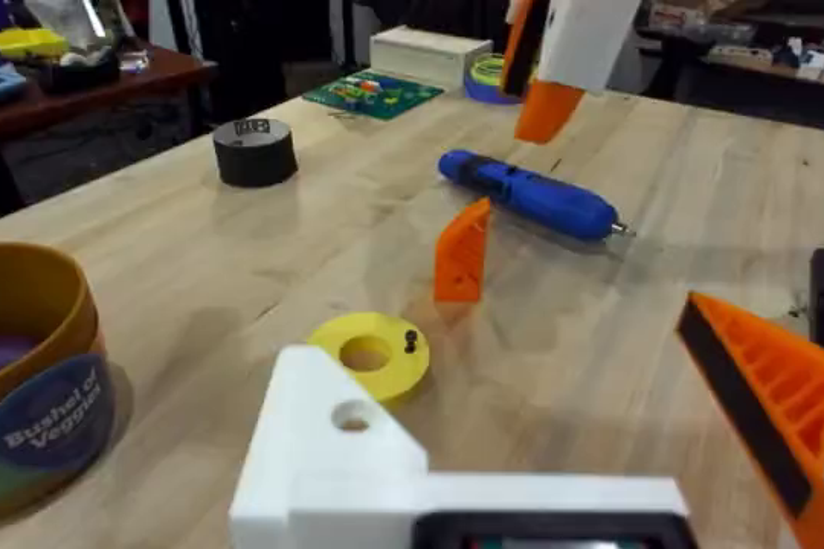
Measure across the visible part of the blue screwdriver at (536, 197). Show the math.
Real size ≈ 4.3 cm
Endpoints: (529, 219), (544, 178)
Size in the image = √((544 - 529)² + (219 - 178)²) = 44 px
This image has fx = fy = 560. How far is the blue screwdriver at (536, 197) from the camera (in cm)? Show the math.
Depth = focal length · real size / size in the image = 560 · 4.3 / 44 = 54.7 cm
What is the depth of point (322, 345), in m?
0.39
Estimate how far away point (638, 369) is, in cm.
40.2
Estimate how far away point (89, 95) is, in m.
1.15
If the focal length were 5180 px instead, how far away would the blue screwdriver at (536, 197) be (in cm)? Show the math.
Depth = focal length · real size / size in the image = 5180 · 4.3 / 44 = 506.2 cm
